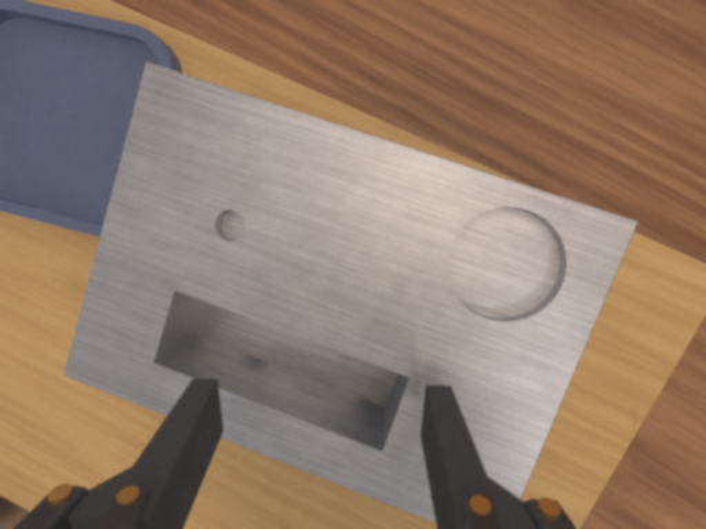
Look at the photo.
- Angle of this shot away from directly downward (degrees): 8
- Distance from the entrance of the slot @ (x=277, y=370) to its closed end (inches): 1.6
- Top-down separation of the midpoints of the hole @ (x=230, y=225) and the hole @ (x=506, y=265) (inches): 4.0
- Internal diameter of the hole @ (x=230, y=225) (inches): 0.5
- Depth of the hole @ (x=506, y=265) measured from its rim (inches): 0.3
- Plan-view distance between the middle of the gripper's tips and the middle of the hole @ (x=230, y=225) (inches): 2.8
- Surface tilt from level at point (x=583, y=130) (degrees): 0
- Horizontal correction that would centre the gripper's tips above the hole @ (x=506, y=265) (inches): 3.1
